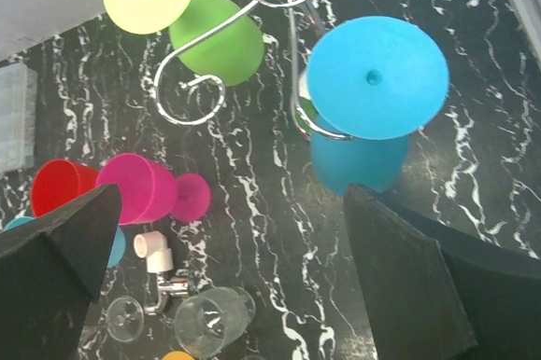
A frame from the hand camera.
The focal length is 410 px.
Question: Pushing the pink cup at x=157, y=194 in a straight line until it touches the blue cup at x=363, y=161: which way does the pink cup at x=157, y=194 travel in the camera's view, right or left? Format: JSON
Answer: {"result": "right"}

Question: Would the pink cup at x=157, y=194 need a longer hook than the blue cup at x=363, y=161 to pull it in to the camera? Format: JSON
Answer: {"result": "yes"}

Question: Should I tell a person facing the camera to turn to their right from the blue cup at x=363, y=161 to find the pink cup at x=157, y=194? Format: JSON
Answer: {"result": "yes"}

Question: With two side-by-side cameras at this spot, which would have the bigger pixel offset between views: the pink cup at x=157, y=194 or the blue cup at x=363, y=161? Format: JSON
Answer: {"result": "the blue cup"}

